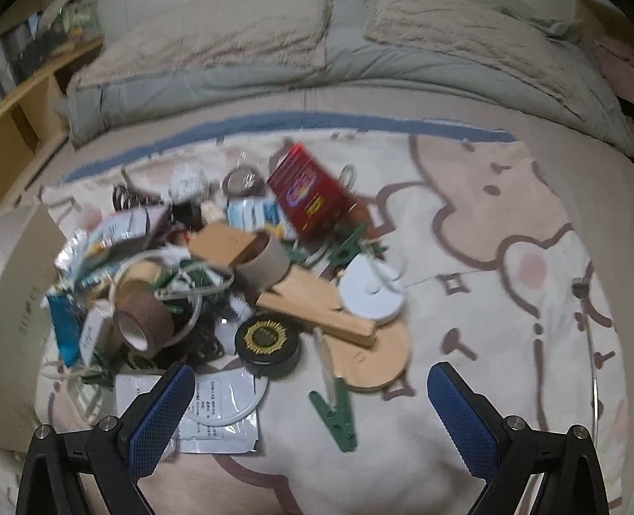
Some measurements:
distance camera to the green clothes peg at (337,417):
156 mm
the black round tin at (267,339) depth from viewpoint:
174 mm
depth reading for point (415,158):
283 mm
